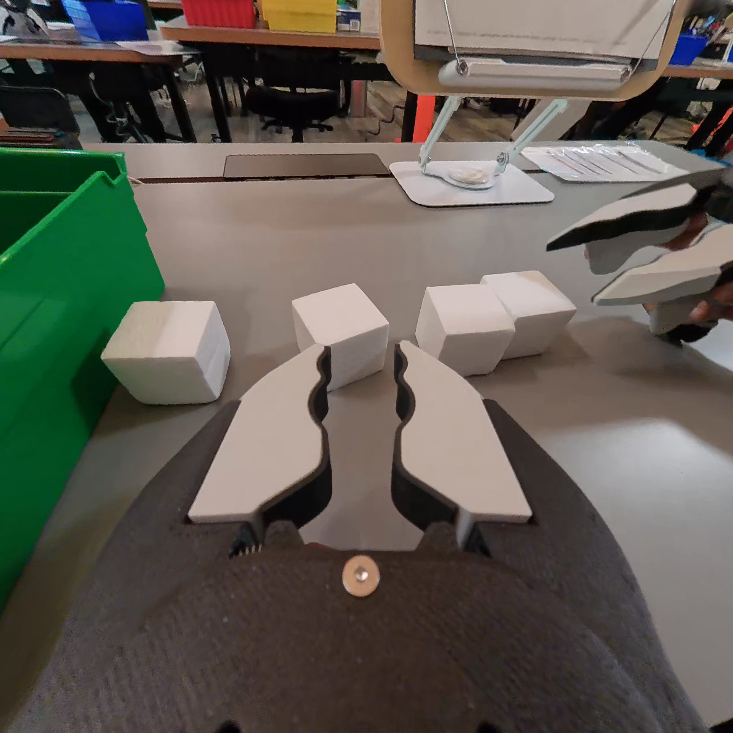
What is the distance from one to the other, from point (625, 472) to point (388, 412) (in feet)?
0.494

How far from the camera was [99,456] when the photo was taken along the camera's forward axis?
180mm

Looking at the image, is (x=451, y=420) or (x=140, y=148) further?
(x=140, y=148)

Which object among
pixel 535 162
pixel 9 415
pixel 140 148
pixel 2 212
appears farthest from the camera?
pixel 535 162

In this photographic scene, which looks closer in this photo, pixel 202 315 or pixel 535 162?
pixel 202 315

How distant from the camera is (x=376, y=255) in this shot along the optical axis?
338 mm

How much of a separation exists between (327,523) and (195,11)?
1.885 metres

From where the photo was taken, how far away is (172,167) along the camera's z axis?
46.4 cm

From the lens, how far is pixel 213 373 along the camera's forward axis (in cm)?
19.6

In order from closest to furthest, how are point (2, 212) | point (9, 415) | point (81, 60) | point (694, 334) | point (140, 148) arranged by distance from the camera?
1. point (9, 415)
2. point (2, 212)
3. point (694, 334)
4. point (140, 148)
5. point (81, 60)

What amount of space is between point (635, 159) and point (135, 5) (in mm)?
1879

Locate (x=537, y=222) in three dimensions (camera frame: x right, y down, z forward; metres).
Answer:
(0.228, -0.192, 0.411)

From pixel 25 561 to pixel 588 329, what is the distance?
0.402m

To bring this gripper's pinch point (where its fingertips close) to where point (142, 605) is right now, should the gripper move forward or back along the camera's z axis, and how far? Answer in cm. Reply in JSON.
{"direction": "back", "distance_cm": 9.5}

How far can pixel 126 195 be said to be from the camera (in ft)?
0.708

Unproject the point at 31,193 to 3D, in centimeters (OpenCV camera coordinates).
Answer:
(-23.7, -12.2, 21.7)

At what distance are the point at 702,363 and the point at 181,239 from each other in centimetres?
50.4

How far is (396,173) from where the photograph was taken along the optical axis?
1.596 feet

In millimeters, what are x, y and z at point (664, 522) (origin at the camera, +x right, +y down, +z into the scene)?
(168, 87, 173)

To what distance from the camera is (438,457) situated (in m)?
0.075

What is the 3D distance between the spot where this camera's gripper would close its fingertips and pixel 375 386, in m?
0.083

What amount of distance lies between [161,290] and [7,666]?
0.792 feet

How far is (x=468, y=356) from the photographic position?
0.213 metres

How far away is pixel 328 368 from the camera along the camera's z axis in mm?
121

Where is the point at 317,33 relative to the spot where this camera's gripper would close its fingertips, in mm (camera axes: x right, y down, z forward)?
(-200, -1348, 1107)

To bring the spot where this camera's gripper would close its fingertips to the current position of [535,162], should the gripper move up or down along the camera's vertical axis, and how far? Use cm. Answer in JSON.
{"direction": "up", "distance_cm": 36.5}

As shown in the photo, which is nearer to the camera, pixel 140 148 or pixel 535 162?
pixel 140 148
